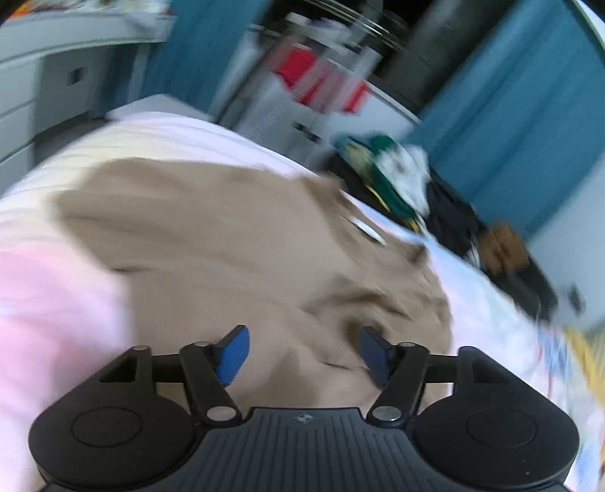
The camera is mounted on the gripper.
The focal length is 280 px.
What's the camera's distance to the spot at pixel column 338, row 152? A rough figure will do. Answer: About 1394mm.
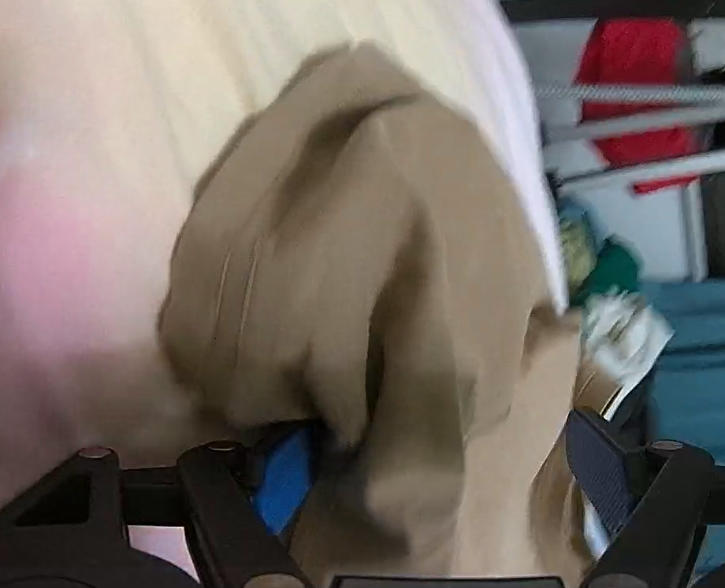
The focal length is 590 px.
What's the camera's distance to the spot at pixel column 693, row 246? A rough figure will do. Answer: About 1496mm.
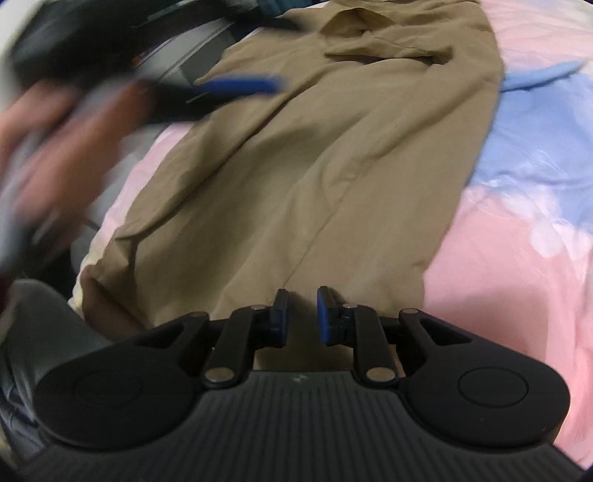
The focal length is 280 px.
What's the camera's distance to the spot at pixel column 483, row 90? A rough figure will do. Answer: About 181mm.
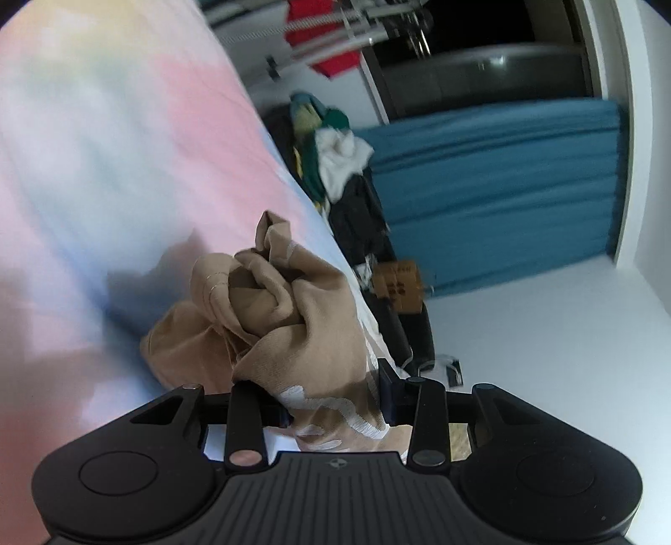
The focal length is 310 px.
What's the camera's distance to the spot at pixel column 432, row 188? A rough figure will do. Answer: About 1716mm.
